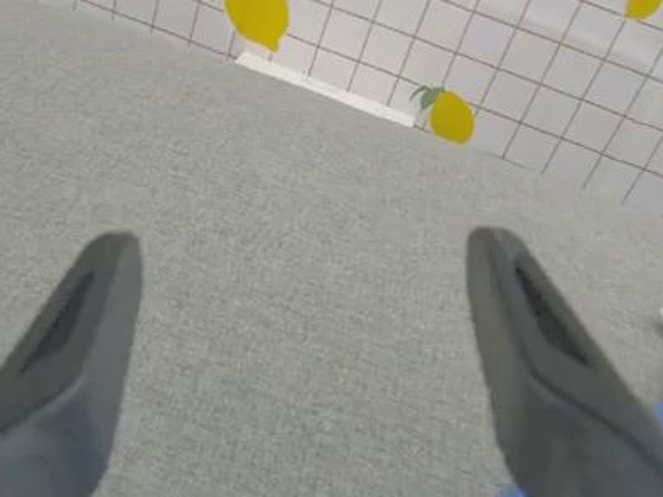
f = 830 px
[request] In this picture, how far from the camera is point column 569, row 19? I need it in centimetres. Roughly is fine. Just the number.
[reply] 85
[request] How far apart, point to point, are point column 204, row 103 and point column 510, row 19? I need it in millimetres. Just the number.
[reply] 572
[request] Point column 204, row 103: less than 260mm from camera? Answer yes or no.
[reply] No
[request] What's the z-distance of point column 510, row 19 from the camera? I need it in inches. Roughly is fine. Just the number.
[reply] 34
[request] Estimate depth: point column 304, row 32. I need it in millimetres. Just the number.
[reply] 912
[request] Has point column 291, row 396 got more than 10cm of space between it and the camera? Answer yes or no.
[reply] Yes
